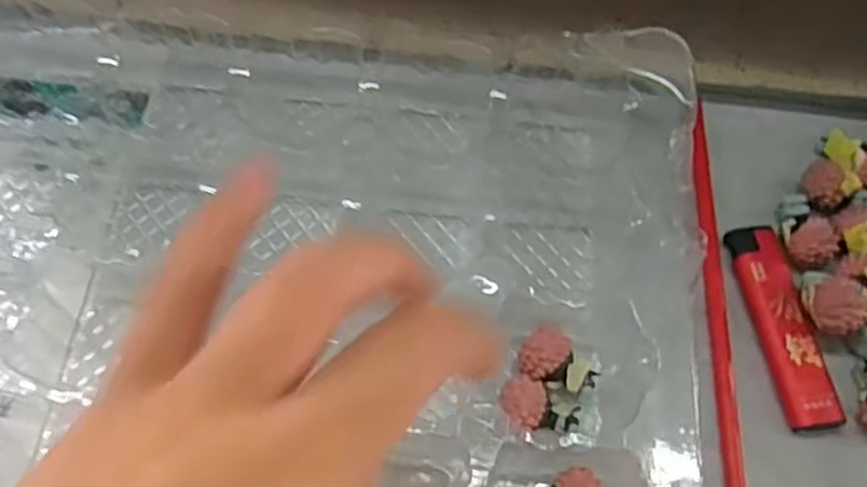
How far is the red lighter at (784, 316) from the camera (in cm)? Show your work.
Edges: (746, 227), (819, 429)
Physical size ≈ 7.9 cm
Size in the image = √((819 - 746)² + (429 - 227)²) = 215 px
Focal length ≈ 750 px
Depth = focal length · physical size / size in the image = 750 · 7.9 / 215 = 27.6 cm
